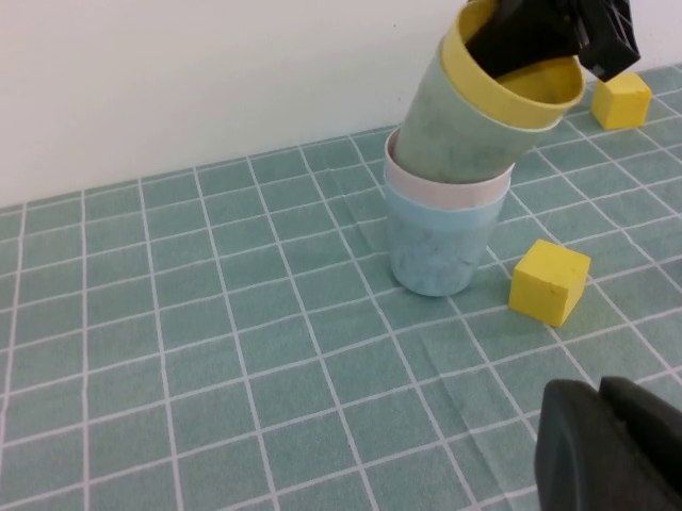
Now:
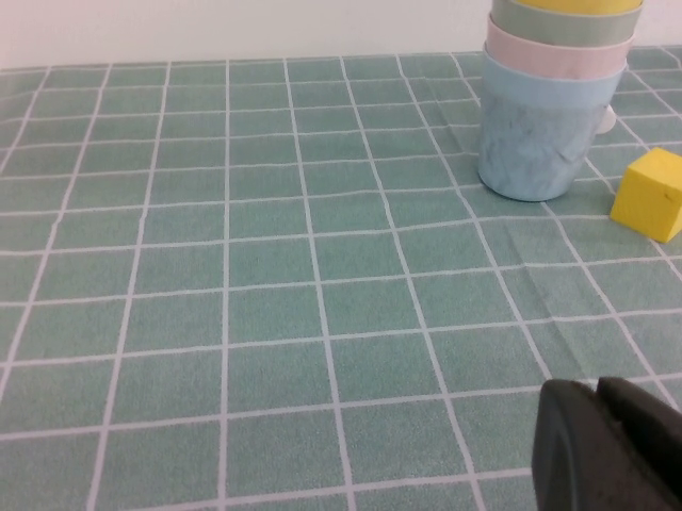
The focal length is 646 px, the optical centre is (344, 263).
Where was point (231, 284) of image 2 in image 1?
[179, 450]
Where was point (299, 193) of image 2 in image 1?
[229, 329]
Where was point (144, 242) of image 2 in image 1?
[90, 417]
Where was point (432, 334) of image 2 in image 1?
[367, 471]
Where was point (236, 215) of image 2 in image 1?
[172, 367]
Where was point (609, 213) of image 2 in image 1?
[507, 302]
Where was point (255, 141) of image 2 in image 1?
[179, 274]
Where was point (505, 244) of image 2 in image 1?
[421, 354]
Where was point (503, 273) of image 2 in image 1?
[422, 388]
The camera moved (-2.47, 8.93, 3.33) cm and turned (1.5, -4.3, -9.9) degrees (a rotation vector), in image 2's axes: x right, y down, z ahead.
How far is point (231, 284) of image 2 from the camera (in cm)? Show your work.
Same point in image 1: (179, 450)
Lens distortion: small
Corrected for the turn = (179, 450) rotated by (-1.5, 4.3, 9.9) degrees = (198, 438)
Shift in y = 438 − 284 = 154 px
Pixels from centre = 438 − 263 = 175 px
Depth = (focal length × move down − pixels from centre × move ahead) / shift = (646 × 8.93 − 175 × 3.33) / 154 = (5768.78 − 582.75) / 154 = 5186.03 / 154 = 33.7 cm
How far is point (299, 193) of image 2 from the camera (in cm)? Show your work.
Same point in image 1: (229, 329)
Lens distortion: small
Corrected for the turn = (229, 329) rotated by (-1.5, 4.3, 9.9) degrees = (267, 329)
Shift in y = 329 − 193 = 136 px
Pixels from centre = 329 − 263 = 66 px
Depth = (focal length × move down − pixels from centre × move ahead) / shift = (646 × 8.93 − 66 × 3.33) / 136 = (5768.78 − 219.78) / 136 = 5549 / 136 = 40.8 cm
